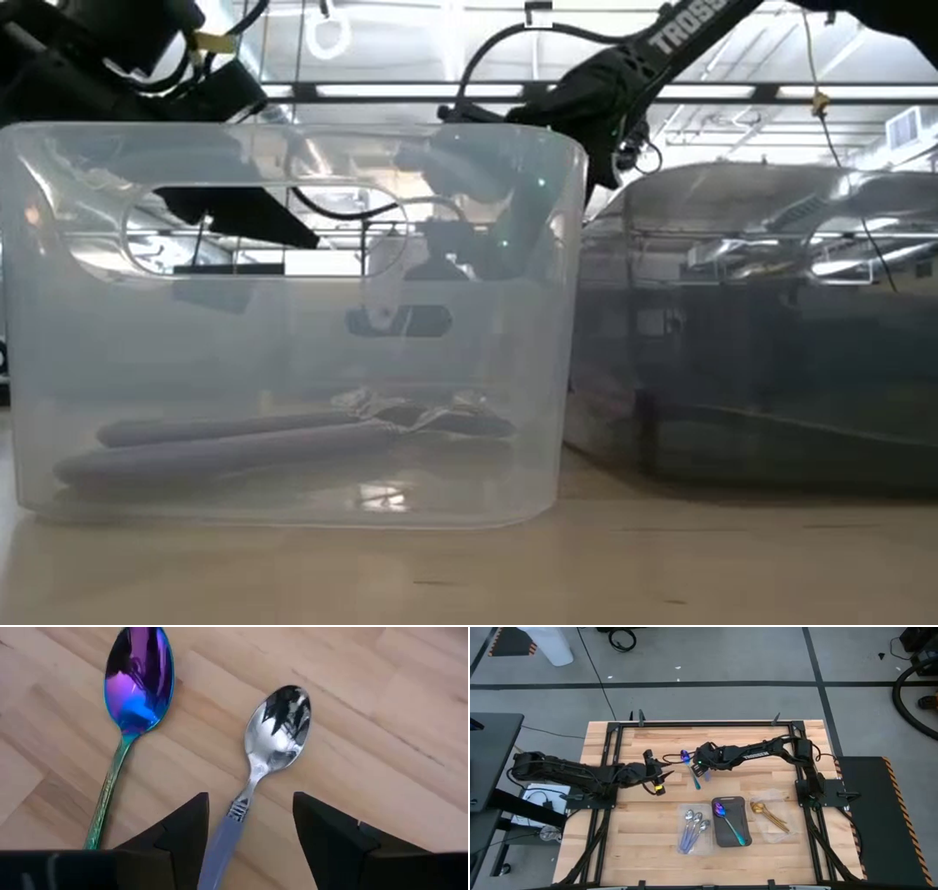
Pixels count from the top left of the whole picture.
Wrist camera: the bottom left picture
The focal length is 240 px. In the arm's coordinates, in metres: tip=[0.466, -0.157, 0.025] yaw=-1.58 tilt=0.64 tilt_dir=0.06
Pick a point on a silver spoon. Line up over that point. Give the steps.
Silver spoon: pixel (272, 743)
Where the gripper would land: (252, 805)
Offset right in the picture ≈ 0.011 m
Offset up in the picture ≈ 0.033 m
Picture right, in the arm's axes = (cos(yaw), sin(yaw)) = (cos(-1.58), sin(-1.58)) = (-0.009, -1.000)
Picture up, in the arm's axes = (-sin(yaw), cos(yaw)) = (1.000, -0.009)
Move = offset right * picture right + offset up * picture up = 0.011 * (-0.009, -1.000) + 0.033 * (1.000, -0.009) = (0.033, -0.011) m
New position = tip + move = (0.466, -0.157) + (0.033, -0.011) = (0.499, -0.168) m
Length of the move = sqrt(0.033^2 + (-0.011)^2) = 0.035 m
Lined up before moving (within 0.02 m)? 0.035 >= 0.02, so no
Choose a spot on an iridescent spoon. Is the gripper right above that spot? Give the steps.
Iridescent spoon: pixel (135, 696)
Where the gripper would land: (252, 805)
Offset right in the picture ≈ -0.066 m
Offset up in the picture ≈ 0.057 m
Picture right, in the arm's axes = (cos(yaw), sin(yaw)) = (cos(-1.58), sin(-1.58)) = (-0.009, -1.000)
Picture up, in the arm's axes = (-sin(yaw), cos(yaw)) = (1.000, -0.009)
Move = offset right * picture right + offset up * picture up = -0.066 * (-0.009, -1.000) + 0.057 * (1.000, -0.009) = (0.058, 0.065) m
New position = tip + move = (0.466, -0.157) + (0.058, 0.065) = (0.524, -0.092) m
Length of the move = sqrt(0.058^2 + 0.065^2) = 0.087 m
Lined up (within 0.02 m)? 0.087 >= 0.02, so no
